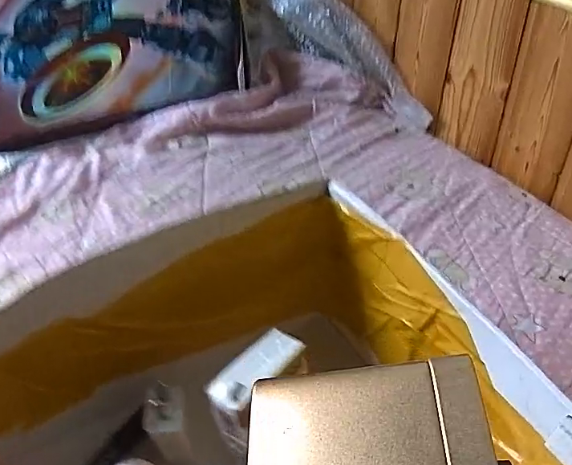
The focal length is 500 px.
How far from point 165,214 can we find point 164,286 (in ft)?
0.694

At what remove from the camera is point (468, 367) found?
0.100 m

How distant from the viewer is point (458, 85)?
554 mm

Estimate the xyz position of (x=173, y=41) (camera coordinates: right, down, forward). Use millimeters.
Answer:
(-158, -262, 625)

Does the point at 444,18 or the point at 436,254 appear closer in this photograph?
the point at 436,254

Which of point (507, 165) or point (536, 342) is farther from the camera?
point (507, 165)

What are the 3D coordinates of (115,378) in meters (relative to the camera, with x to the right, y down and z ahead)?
(-0.112, 0.087, 0.294)

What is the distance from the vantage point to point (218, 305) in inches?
12.16

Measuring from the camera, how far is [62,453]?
0.280 meters

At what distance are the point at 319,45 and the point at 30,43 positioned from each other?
1.366 feet

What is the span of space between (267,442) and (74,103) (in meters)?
0.627

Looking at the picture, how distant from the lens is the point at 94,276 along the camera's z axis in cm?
25.3

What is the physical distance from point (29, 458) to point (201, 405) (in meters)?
0.130

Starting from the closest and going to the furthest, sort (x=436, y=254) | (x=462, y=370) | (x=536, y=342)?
(x=462, y=370) < (x=536, y=342) < (x=436, y=254)

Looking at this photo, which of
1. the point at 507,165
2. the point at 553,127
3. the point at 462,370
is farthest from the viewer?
the point at 507,165

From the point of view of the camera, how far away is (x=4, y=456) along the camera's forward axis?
26.9 centimetres

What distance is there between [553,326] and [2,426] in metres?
0.412

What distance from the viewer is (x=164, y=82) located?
61.8cm

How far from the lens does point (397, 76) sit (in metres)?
0.627

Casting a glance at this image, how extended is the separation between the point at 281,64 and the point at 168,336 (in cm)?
47.5

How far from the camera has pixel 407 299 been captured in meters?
0.254

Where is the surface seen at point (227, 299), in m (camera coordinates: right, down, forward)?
(-0.037, 0.041, 0.310)

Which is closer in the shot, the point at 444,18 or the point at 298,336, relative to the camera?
the point at 298,336
